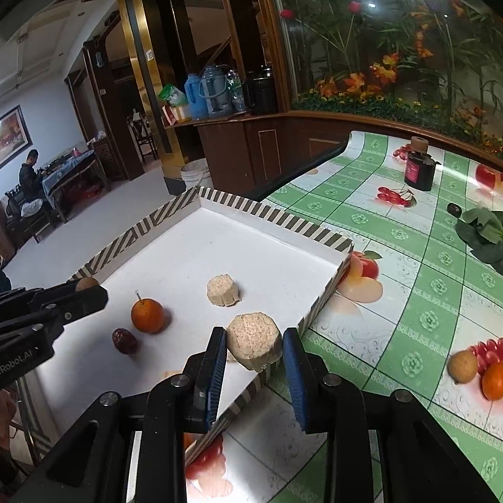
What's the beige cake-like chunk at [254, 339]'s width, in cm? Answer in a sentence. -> Measured across, the beige cake-like chunk at [254, 339] comes to 2.7 centimetres.
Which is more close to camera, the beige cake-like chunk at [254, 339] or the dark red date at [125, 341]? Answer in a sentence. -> In the comparison between the beige cake-like chunk at [254, 339] and the dark red date at [125, 341], the closer to the camera is the beige cake-like chunk.
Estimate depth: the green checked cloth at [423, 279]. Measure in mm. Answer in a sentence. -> From where the picture was taken, the green checked cloth at [423, 279] is about 205 millimetres away.
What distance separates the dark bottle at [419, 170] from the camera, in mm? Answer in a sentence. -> The dark bottle at [419, 170] lies at roughly 309 millimetres from the camera.
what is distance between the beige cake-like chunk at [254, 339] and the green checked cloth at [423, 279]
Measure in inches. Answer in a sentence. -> The segment joining the beige cake-like chunk at [254, 339] and the green checked cloth at [423, 279] has a length of 8.0 inches.
